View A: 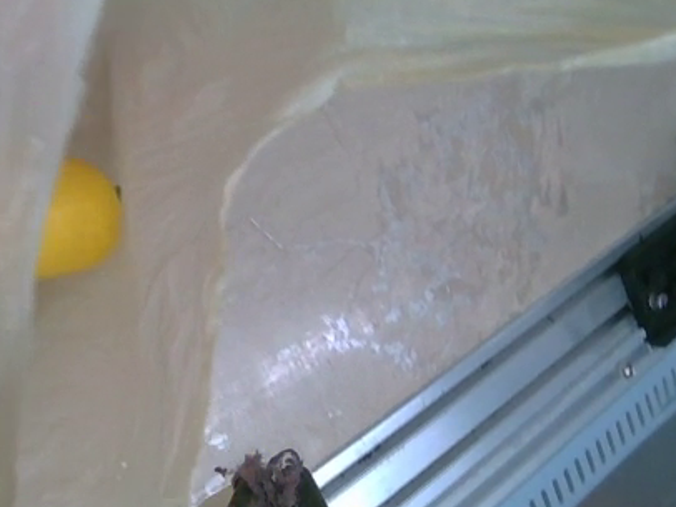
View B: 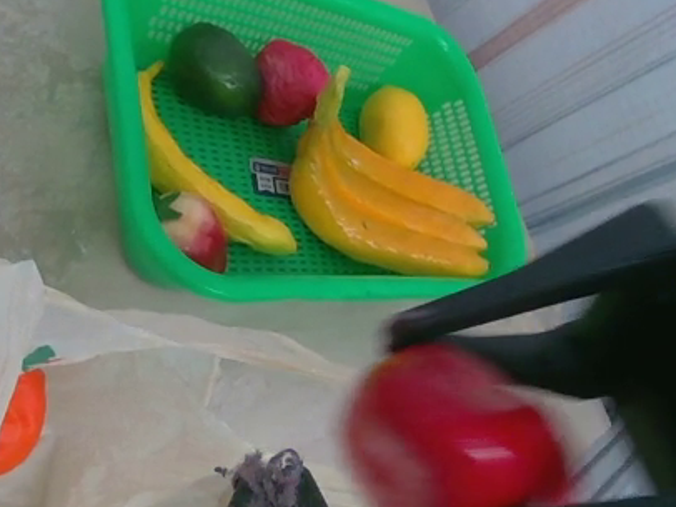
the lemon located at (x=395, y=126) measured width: 2.7 in
